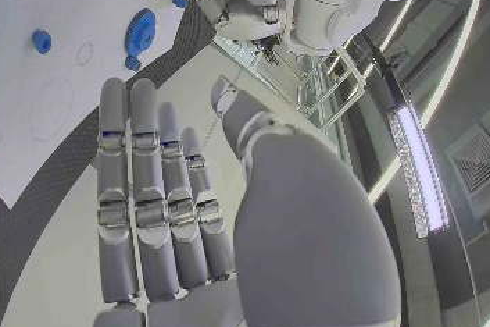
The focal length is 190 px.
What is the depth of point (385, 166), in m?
2.202
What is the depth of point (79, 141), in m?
0.233
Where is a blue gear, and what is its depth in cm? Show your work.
Location: (145, 29)
Endpoints: (137, 55), (142, 9)
Apparent size = sqrt((142 - 137)^2 + (55 - 9)^2) = 46 px
Actual size: about 5.6 cm
Distance from the camera = focal length * actual size / apparent size = 190 * 5.6 / 46 = 23.1 cm
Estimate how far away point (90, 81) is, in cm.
19.2
